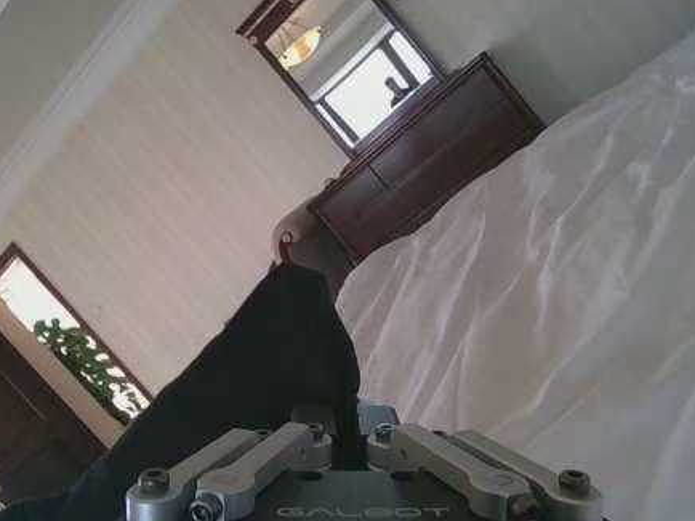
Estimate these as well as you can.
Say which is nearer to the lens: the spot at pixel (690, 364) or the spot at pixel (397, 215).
Looks like the spot at pixel (690, 364).

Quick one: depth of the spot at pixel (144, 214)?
The depth is 4.06 m.

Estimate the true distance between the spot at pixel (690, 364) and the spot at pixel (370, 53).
Roughly 3.24 m in a straight line.

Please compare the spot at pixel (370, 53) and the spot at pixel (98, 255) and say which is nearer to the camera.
the spot at pixel (370, 53)

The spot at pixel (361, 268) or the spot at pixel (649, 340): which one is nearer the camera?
The spot at pixel (649, 340) is the nearer one.

